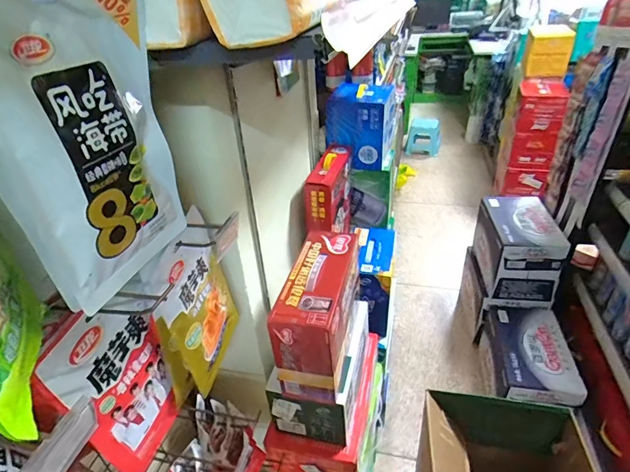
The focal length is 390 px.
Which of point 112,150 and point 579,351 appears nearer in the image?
point 112,150

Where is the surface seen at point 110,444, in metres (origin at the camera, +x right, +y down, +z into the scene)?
(-0.240, 0.245, 0.463)

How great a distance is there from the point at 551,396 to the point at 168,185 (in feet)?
4.59

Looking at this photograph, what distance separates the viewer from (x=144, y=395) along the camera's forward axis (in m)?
0.50

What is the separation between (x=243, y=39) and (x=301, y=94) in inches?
23.80

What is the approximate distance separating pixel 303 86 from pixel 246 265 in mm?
453

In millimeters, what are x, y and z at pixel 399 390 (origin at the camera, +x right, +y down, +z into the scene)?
(345, 632, 1610)

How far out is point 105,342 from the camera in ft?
1.46

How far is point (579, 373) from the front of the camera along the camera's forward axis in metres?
1.37

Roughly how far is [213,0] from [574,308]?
1.69m

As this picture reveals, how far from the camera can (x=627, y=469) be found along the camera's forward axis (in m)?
1.10

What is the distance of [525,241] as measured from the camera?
1.55m

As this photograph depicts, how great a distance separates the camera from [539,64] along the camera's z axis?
2421 mm

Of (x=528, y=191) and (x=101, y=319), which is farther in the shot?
(x=528, y=191)

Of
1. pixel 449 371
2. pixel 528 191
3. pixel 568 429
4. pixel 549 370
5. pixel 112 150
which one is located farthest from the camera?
pixel 528 191

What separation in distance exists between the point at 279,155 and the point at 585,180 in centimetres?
124.7

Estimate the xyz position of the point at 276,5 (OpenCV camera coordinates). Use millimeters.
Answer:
(-31, -188, 321)

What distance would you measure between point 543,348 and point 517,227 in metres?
0.48

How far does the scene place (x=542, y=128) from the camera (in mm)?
2455

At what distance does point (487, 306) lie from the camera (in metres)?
1.69

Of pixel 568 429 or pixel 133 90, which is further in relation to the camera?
pixel 568 429

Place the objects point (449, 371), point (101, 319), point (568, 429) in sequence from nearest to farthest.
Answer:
point (101, 319), point (568, 429), point (449, 371)

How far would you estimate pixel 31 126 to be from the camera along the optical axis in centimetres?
29.7
